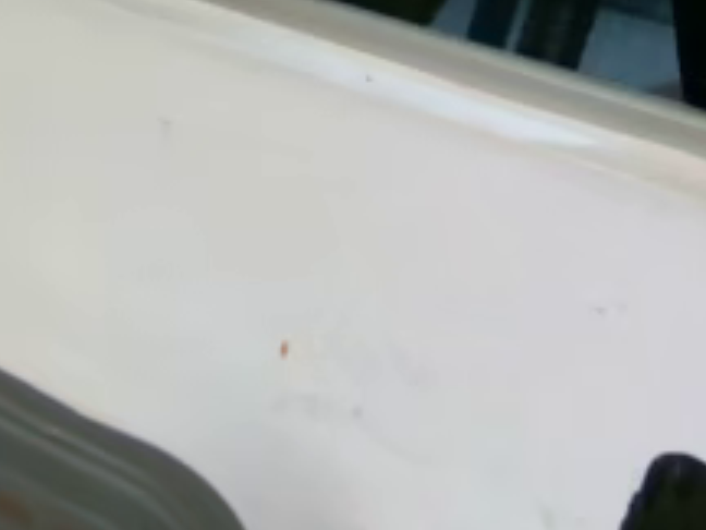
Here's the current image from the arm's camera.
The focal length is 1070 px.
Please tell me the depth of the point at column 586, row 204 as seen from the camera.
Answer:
Looking through the camera, the point at column 586, row 204 is about 0.59 m away.
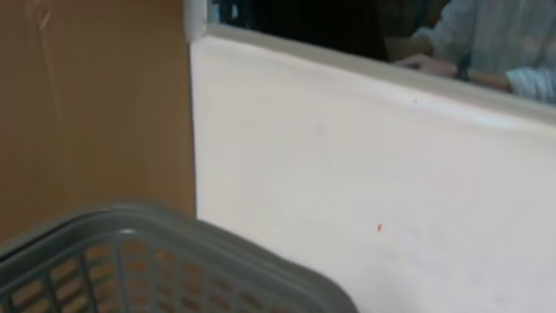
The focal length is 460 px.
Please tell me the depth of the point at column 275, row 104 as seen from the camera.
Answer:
Looking through the camera, the point at column 275, row 104 is about 0.67 m away.
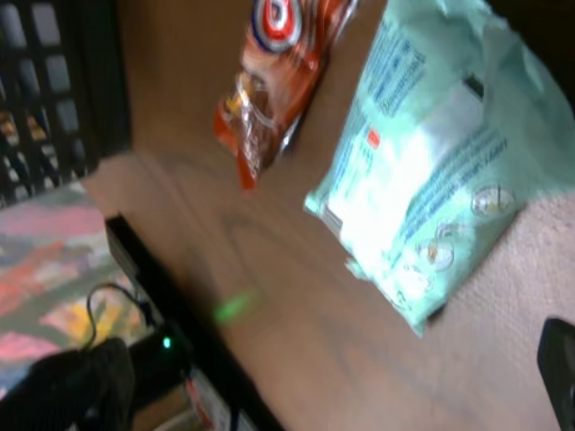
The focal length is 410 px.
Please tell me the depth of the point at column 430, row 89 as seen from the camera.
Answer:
Looking through the camera, the point at column 430, row 89 is about 0.11 m away.
